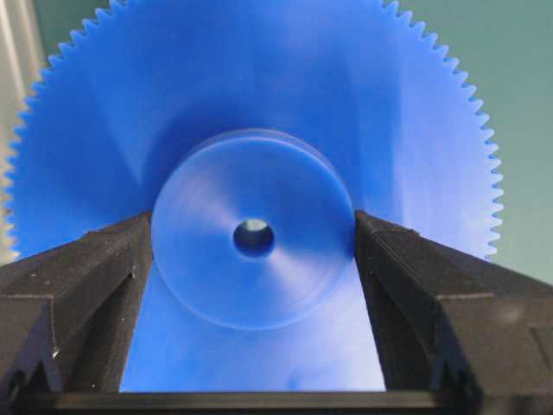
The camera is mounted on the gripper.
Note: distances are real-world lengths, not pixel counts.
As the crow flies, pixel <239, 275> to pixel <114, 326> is 4.4 cm.
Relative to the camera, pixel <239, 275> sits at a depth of 16.7 cm.
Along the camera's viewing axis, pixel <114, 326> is 13.4 cm out.
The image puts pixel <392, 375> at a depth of 12.7 cm.
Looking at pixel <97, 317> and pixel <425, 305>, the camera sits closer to pixel <425, 305>.
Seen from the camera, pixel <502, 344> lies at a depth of 8.7 cm.
